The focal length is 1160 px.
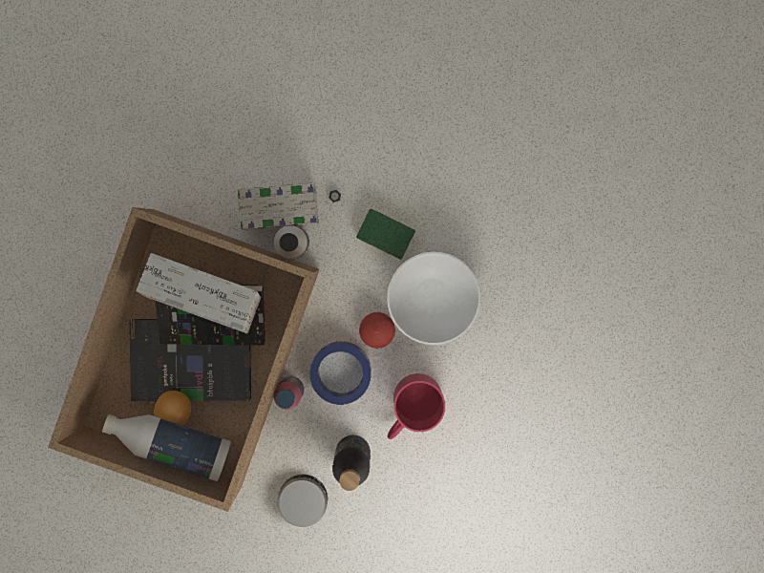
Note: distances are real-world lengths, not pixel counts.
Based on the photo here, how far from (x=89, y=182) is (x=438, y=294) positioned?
0.62 metres

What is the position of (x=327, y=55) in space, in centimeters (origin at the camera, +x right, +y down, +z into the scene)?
(-9.3, -38.9, 195.6)

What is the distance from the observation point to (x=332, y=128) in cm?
196.2

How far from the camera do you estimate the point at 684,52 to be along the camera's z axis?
6.419ft

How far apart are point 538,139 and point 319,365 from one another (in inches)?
20.87

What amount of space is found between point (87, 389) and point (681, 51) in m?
1.14

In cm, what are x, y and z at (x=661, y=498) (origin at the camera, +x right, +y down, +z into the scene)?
(48.0, 36.4, 199.3)

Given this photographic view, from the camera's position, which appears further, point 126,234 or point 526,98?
point 526,98

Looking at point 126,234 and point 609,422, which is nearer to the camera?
point 126,234

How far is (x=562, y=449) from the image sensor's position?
198.9 centimetres

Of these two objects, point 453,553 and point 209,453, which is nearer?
point 209,453

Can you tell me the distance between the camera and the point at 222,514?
1.99 metres

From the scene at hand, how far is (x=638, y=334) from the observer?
6.494 ft

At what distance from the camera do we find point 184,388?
195.8 cm

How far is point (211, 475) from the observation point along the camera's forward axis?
1869 millimetres

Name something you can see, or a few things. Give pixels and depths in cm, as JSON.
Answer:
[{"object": "book", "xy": [186, 368], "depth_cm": 195.6}, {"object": "mug", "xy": [417, 404], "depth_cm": 198.1}]

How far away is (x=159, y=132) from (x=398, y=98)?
41.0 cm

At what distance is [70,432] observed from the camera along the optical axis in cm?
188.4
